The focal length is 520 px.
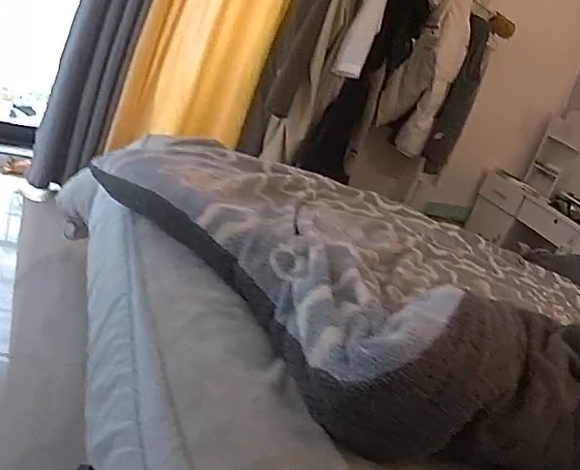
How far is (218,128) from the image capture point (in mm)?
1858

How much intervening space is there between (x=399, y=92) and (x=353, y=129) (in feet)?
1.034

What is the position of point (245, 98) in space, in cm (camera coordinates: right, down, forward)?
(-15.1, -49.8, 182.3)

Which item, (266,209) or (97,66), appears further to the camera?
(97,66)

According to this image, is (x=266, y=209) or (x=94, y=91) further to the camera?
(x=94, y=91)

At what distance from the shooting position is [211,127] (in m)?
1.856

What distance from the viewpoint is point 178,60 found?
1695 mm

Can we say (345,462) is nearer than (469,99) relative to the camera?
Yes

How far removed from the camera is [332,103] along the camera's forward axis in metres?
1.828

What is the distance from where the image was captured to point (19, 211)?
61.39 inches

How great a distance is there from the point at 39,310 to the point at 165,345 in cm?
80.1

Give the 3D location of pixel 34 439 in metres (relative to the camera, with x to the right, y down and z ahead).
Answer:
(-0.439, 0.339, 0.758)

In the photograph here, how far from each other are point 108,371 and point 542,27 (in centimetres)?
263.7

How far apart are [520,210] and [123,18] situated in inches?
74.28

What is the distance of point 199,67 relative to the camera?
5.607 feet

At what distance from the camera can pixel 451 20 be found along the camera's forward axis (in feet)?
6.183

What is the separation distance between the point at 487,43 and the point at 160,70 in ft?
4.233

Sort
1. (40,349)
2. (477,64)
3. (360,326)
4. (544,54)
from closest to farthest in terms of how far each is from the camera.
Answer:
1. (360,326)
2. (40,349)
3. (477,64)
4. (544,54)

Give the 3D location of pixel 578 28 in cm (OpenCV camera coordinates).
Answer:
(157.3, -120.9, 235.3)

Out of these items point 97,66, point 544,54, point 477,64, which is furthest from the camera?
point 544,54

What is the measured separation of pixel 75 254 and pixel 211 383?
3.822ft

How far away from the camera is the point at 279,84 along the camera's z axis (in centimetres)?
173.1

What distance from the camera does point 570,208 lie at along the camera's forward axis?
2.221 metres
